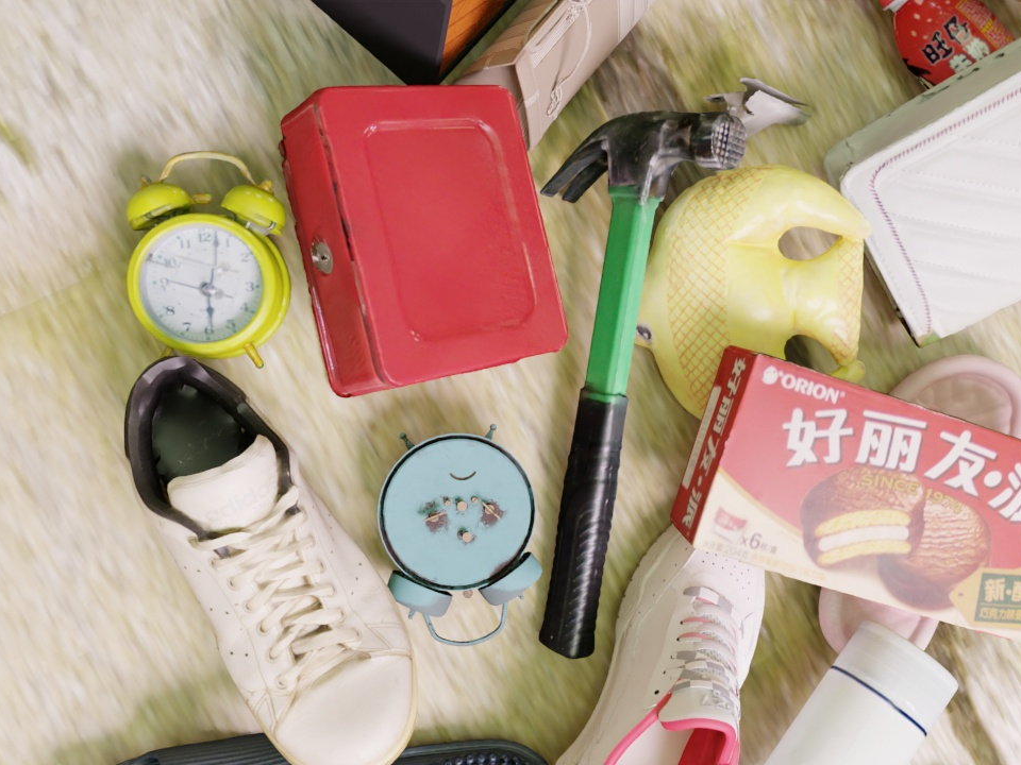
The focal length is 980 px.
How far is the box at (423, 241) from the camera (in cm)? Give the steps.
Opposite edges: (385, 85), (449, 377)
Real size ≈ 16.5 cm
Size in the image = sqrt((449 - 385)^2 + (377 - 85)^2) = 299 px
Distance from the camera = focal length * real size / size in the image = 980 * 16.5 / 299 = 54.1 cm
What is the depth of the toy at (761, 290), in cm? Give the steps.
Opposite edges: (702, 179), (700, 416)
Real size ≈ 14.4 cm
Size in the image = sqrt((702 - 700)^2 + (416 - 179)^2) = 237 px
Distance from the camera = focal length * real size / size in the image = 980 * 14.4 / 237 = 59.5 cm
